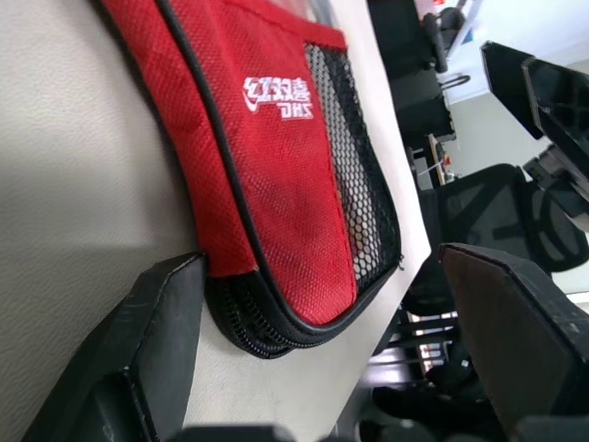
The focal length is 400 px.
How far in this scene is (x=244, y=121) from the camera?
11.4cm

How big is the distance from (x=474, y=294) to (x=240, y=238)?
0.058m

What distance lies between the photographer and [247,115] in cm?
11.7

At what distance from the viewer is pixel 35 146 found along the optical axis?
3.07 inches

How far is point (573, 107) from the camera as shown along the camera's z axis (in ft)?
0.589

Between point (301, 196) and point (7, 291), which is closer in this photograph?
point (7, 291)

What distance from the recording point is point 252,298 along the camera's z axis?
0.107 metres

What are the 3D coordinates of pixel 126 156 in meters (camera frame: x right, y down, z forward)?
(-0.042, -0.016, 0.097)

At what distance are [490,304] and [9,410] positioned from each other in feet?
0.306

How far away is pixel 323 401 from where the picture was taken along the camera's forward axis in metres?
0.171

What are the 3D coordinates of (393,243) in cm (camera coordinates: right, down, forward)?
(5.8, 1.3, 23.1)

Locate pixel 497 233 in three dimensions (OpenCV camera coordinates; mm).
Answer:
(590, 36, 1143)

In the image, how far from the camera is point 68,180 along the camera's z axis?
83mm

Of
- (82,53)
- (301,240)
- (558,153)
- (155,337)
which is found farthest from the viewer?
(558,153)

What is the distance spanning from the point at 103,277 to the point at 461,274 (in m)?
0.085

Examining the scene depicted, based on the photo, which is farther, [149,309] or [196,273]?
[196,273]

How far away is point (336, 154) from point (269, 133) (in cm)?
7.6

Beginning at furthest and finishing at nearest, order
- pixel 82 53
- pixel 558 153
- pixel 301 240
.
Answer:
pixel 558 153 > pixel 301 240 > pixel 82 53

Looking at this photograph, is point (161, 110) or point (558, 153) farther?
point (558, 153)

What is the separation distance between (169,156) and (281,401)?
9.2cm

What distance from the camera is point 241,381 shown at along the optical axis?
4.65 inches

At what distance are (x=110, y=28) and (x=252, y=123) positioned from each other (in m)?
0.045

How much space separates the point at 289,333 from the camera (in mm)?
116
